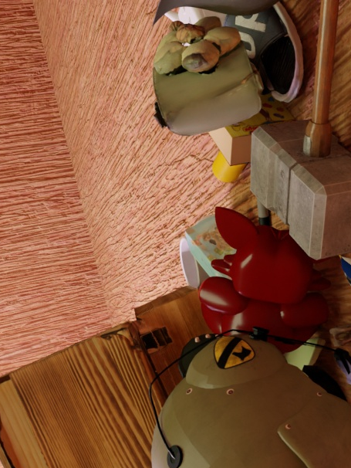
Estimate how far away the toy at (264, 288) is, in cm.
85.1
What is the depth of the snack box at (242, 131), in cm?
88.0
